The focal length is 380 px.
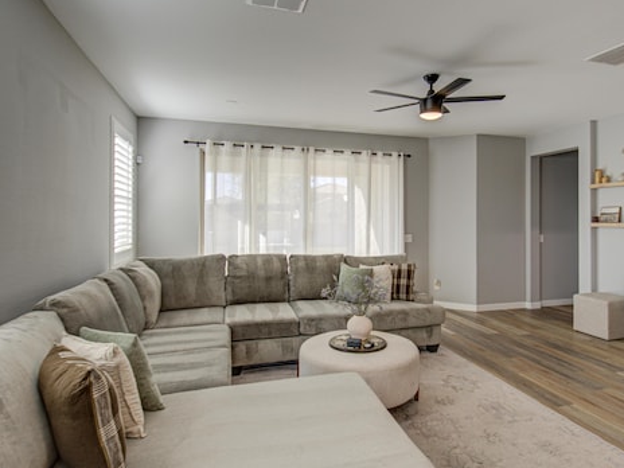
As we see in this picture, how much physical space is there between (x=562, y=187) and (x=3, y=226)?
22.2 feet

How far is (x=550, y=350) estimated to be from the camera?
151 inches

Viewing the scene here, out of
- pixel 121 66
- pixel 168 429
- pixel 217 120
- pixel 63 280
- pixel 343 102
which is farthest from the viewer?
pixel 217 120

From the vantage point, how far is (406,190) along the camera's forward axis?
573cm

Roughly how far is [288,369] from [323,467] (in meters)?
2.27

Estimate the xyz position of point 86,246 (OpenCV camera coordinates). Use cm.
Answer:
(-177, 9, 321)

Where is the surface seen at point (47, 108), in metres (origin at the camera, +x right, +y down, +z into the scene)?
(-1.62, -0.78, 2.48)

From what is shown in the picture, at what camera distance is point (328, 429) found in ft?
5.32

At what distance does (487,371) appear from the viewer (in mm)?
3347

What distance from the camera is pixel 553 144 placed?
5.14 meters

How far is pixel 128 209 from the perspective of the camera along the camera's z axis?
4.57 m

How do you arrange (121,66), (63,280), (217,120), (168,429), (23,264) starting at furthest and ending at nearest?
(217,120) → (121,66) → (63,280) → (23,264) → (168,429)

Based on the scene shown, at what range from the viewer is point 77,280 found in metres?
3.03

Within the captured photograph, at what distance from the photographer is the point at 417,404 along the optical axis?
9.24 ft

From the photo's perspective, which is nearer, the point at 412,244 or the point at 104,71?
the point at 104,71

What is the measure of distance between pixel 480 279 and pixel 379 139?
258 centimetres

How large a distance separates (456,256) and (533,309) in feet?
4.61

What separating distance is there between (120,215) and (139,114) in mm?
1482

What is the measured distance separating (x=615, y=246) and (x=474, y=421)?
3.42 m

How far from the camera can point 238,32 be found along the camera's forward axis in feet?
8.72

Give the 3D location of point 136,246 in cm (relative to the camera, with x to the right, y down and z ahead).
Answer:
(-217, 15, 502)

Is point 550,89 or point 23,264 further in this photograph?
point 550,89

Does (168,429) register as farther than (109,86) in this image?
No
